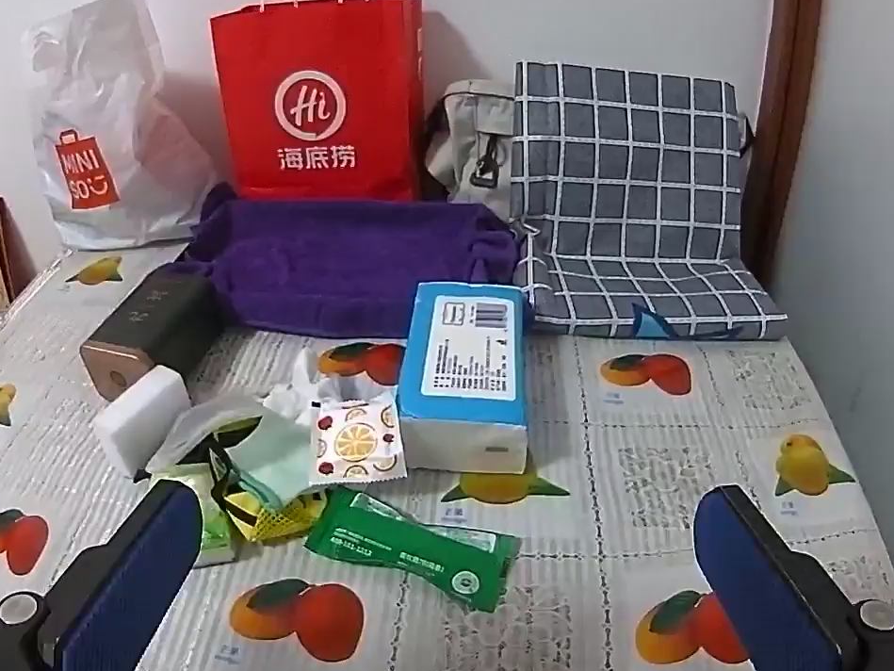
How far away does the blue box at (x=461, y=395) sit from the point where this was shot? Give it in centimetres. 38.9 centimetres.
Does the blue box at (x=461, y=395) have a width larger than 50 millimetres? Yes.
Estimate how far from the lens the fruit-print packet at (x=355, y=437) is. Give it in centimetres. 37.4 centimetres.
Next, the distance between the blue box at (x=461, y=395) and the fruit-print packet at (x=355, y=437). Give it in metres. 0.076 metres.
